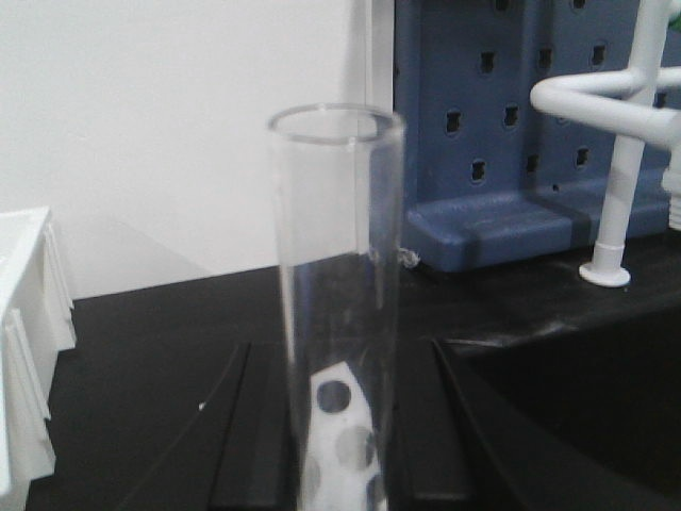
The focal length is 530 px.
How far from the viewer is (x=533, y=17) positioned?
0.530 metres

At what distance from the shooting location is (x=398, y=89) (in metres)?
0.519

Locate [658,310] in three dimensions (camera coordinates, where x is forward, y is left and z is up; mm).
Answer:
(465, -280, -63)

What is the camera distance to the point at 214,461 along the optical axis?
77 mm

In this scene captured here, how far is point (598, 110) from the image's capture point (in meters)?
0.329

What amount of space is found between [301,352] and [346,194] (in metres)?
0.028

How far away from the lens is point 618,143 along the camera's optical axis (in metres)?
0.460

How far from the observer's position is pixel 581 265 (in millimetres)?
534

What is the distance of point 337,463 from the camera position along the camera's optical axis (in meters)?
0.093

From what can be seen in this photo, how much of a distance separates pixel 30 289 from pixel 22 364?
8.5 cm

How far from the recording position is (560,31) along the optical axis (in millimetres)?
546

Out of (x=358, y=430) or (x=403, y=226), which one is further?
(x=403, y=226)

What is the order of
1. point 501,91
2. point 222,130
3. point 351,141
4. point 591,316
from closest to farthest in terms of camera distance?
point 351,141 → point 591,316 → point 222,130 → point 501,91

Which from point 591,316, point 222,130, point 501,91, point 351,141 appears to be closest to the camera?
point 351,141

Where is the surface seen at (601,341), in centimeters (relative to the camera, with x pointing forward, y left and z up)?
(45.0, -22.3, -8.8)

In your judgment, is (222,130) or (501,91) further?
(501,91)

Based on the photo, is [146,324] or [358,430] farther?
[146,324]

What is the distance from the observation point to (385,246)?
0.296 feet

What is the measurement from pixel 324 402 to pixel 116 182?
1.475 ft

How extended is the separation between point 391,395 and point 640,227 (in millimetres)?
563

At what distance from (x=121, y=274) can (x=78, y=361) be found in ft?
0.402

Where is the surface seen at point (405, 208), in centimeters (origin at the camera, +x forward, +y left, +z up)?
(55.1, -7.0, 3.2)

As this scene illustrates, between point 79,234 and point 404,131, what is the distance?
0.326 meters
